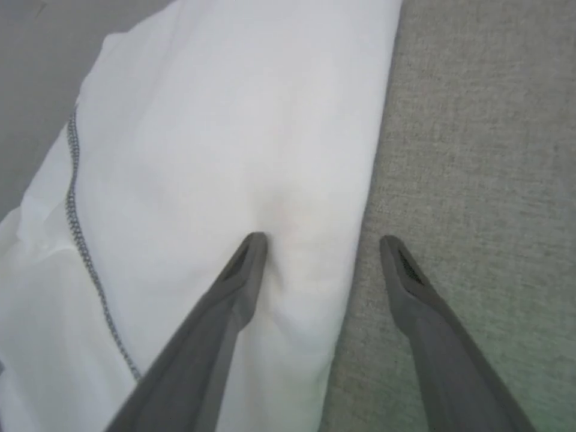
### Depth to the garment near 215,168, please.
The garment near 215,168 sits about 5 inches away.

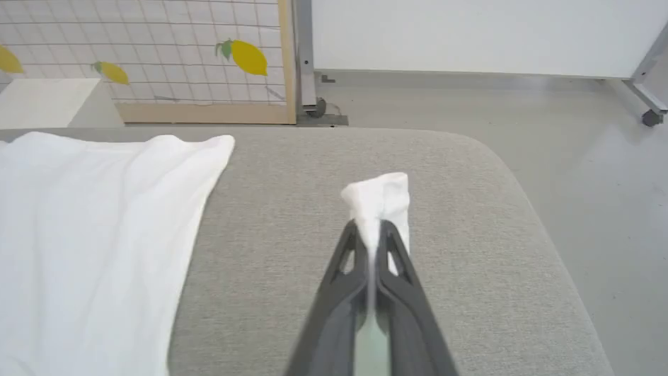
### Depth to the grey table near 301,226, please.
The grey table near 301,226 sits about 14 inches away.

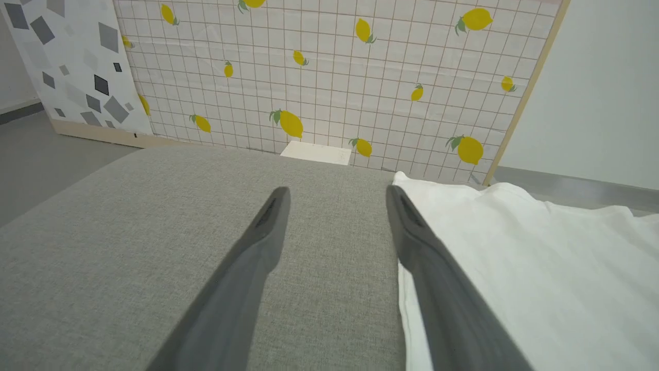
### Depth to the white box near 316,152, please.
The white box near 316,152 sits about 34 inches away.

